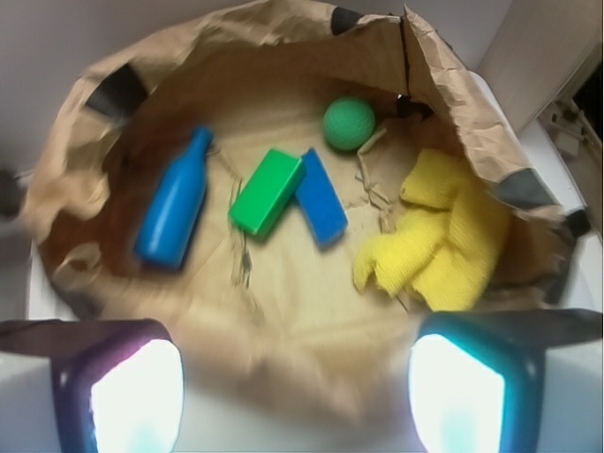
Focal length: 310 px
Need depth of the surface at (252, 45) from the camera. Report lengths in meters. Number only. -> 0.201
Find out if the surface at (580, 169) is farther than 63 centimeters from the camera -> No
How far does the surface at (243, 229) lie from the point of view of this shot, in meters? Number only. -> 0.224
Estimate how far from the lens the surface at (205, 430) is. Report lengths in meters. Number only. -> 0.193
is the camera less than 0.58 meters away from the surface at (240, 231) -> Yes
